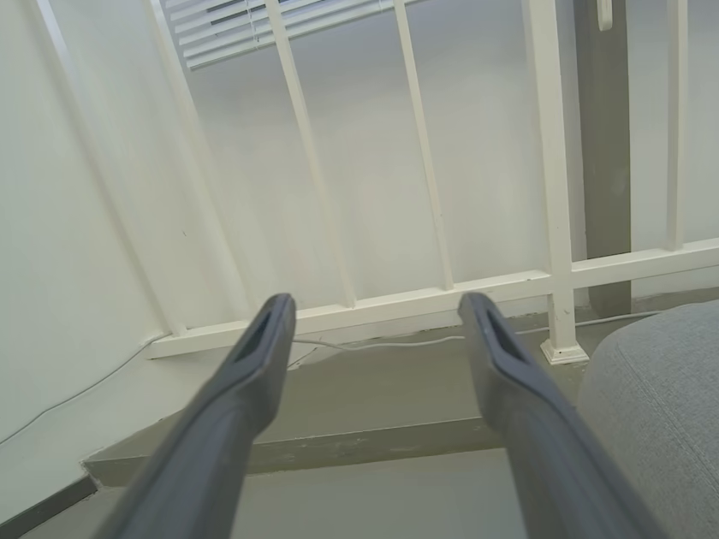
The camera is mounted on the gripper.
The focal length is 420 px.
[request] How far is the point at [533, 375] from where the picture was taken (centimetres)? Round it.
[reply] 8cm.
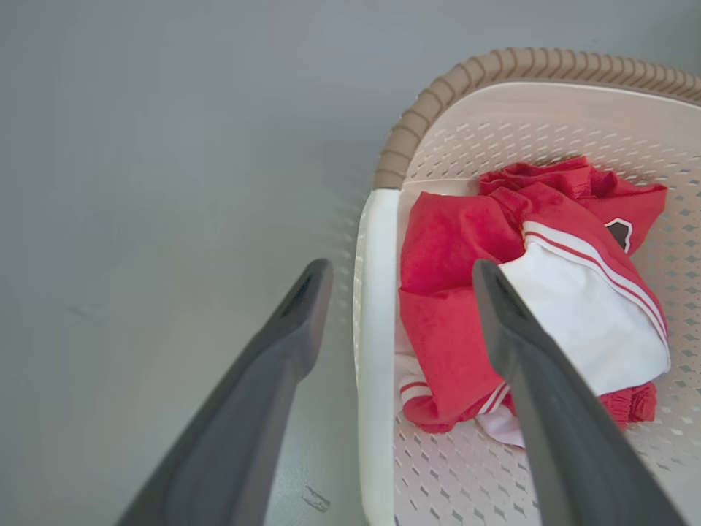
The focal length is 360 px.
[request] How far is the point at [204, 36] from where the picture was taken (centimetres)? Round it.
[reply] 24cm.
